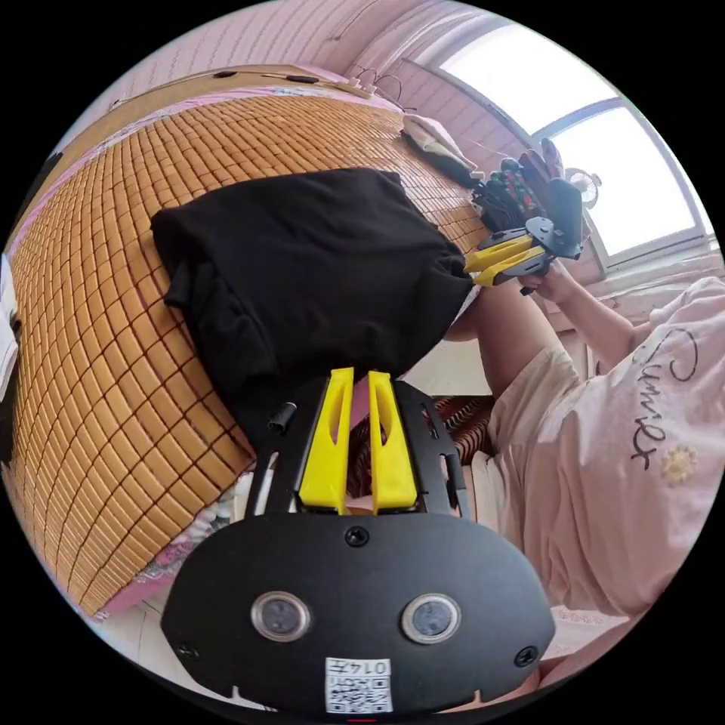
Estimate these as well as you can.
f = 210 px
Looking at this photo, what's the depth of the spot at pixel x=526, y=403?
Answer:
I'd estimate 12.1 inches.
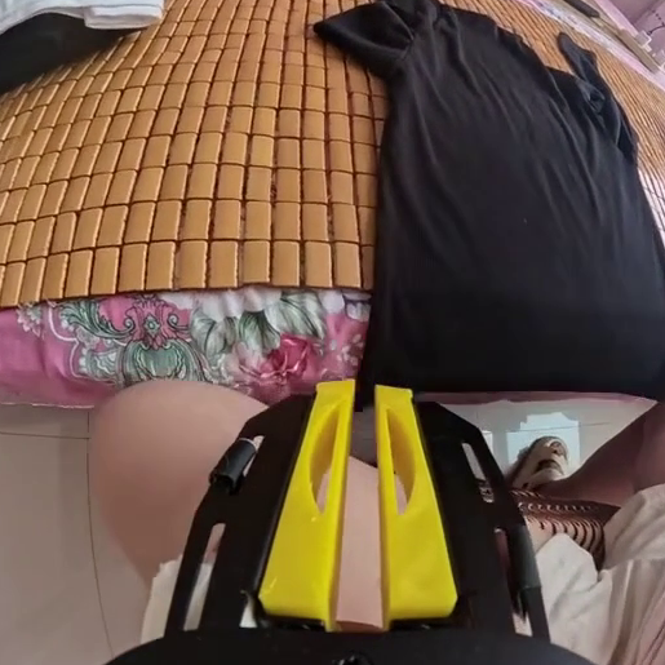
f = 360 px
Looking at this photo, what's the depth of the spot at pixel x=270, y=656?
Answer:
I'd estimate 1.6 inches.
